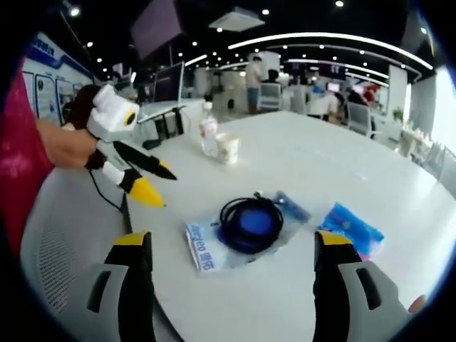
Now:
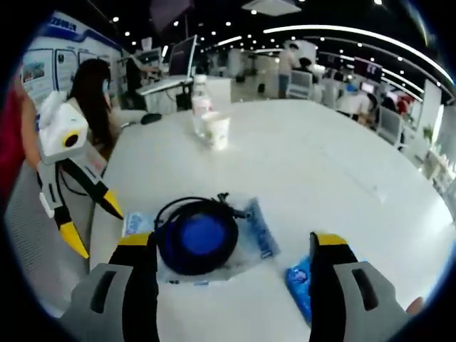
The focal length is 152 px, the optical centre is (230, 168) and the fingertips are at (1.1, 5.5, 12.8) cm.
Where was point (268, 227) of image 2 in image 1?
[298, 204]
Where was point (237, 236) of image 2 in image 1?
[282, 216]
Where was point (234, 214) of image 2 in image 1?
[273, 203]
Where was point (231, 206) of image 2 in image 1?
[267, 198]
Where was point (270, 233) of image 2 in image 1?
[300, 207]
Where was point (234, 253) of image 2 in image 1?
[282, 227]
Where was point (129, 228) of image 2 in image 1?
[193, 235]
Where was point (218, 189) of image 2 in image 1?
[248, 191]
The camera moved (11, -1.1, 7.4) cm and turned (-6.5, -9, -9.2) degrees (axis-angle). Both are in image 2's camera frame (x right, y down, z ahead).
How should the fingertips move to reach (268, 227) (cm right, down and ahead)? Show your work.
Same point in image 1: (298, 204)
Lens distortion: too large to triangulate
Estimated depth ≈ 17.6 cm
Right of the camera ≈ 4.8 cm
Down from the camera ≈ 7.4 cm
From the fingertips = (right, down, depth) - fingertips = (4.8, 7.4, 17.6) - (1.1, 5.5, 12.8) = (3.7, 1.9, 4.8) cm
Is that point where the fingertips would close? no
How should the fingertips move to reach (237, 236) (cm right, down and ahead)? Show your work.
Same point in image 1: (282, 216)
Lens distortion: small
Without the rotation = (282, 216) rotated by (6.5, 9, 9.2) degrees = (301, 210)
Shift in x = 301 - 237 = 64 px
Pixels from centre = 301 - 230 = 71 px
Depth = (focal length · move right - pixels from centre · move ahead) / shift = (152 · 11 - 71 · 7.4) / 64 = (1672 - 525.4) / 64 = 1146.6 / 64 = 17.9 cm
Right of the camera ≈ 0.9 cm
Down from the camera ≈ 8.7 cm
From the fingertips = (right, down, depth) - fingertips = (0.9, 8.7, 17.9) - (1.1, 5.5, 12.8) = (-0.2, 3.2, 5.1) cm
Is that point where the fingertips would close? no
